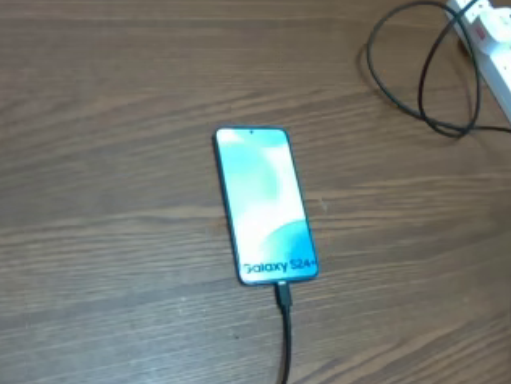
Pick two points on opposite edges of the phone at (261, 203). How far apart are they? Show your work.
Real size ≈ 7.5 cm
Endpoints: (226, 210), (301, 196)
Size in the image = √((301 − 226)² + (210 − 196)²) = 76 px
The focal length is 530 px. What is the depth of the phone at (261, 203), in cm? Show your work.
Distance = focal length × real size / size in the image = 530 × 7.5 / 76 = 52.3 cm
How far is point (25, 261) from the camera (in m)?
0.407
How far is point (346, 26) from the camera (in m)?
0.627
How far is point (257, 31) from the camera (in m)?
0.577
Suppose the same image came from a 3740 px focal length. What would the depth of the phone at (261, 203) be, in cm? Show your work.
Distance = focal length × real size / size in the image = 3740 × 7.5 / 76 = 369.1 cm
